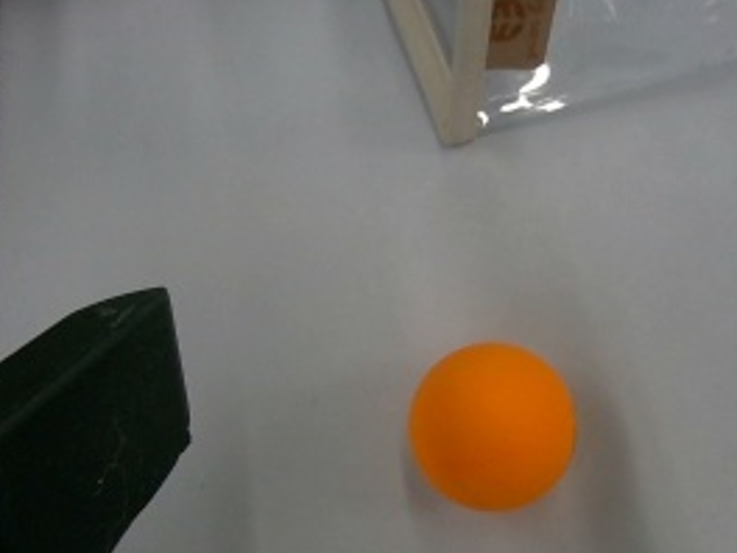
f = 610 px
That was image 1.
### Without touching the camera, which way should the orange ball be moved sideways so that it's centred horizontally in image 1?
Left

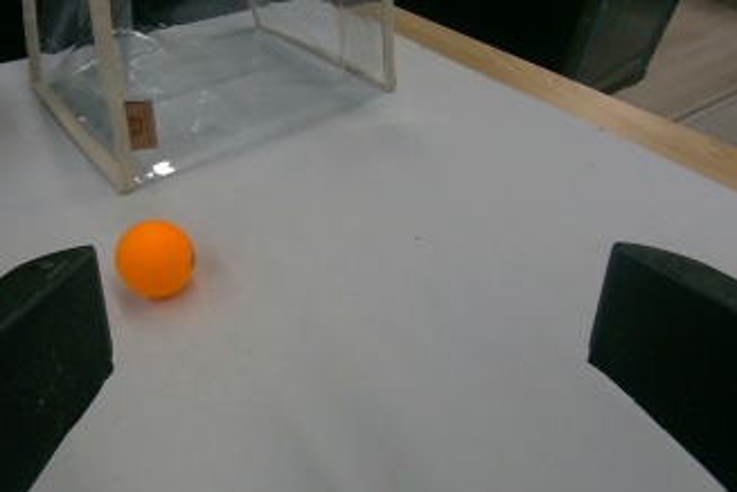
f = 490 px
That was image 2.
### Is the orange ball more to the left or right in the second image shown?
Left

